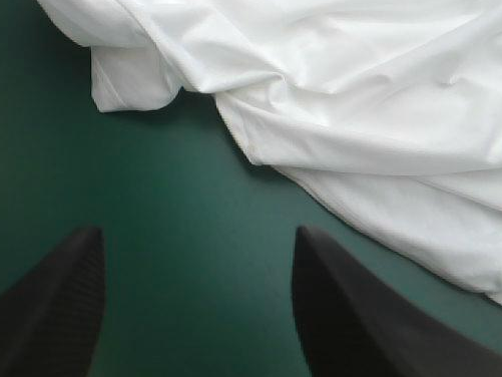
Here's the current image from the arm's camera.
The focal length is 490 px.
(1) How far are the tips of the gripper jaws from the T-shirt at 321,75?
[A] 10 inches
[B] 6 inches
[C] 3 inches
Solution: A
